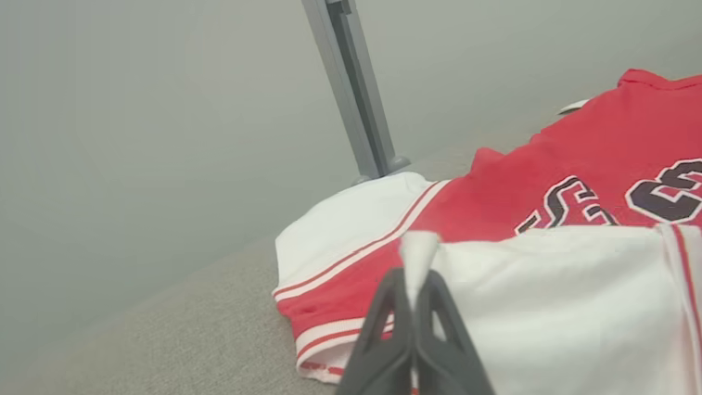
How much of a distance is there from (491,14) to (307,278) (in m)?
0.61

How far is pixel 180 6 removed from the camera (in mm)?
585

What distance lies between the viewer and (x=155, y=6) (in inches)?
22.72

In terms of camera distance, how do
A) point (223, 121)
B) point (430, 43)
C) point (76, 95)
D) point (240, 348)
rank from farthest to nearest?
1. point (430, 43)
2. point (223, 121)
3. point (76, 95)
4. point (240, 348)

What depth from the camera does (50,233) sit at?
614mm

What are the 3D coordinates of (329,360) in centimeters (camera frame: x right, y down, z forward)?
(-1.1, 7.9, 21.9)

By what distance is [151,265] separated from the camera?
0.67m

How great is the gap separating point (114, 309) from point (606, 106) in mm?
659

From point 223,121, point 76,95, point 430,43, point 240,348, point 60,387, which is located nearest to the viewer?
point 240,348

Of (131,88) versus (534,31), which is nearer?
(131,88)

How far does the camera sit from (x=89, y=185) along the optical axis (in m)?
0.61

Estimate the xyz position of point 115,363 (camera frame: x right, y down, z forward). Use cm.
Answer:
(-14.9, 10.6, 30.2)

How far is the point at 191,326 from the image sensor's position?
306 mm

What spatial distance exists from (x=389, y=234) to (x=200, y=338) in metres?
0.13

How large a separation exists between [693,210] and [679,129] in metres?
0.11

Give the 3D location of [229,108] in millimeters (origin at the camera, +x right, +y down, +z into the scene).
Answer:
(-155, -113, 640)

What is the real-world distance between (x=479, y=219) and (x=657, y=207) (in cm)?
10.0

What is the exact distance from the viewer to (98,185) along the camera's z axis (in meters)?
0.62

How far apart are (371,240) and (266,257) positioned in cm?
10.4

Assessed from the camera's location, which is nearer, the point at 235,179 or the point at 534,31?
the point at 235,179

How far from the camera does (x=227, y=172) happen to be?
665 mm

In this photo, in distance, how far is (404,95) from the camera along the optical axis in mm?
726

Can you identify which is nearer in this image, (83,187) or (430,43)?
(83,187)
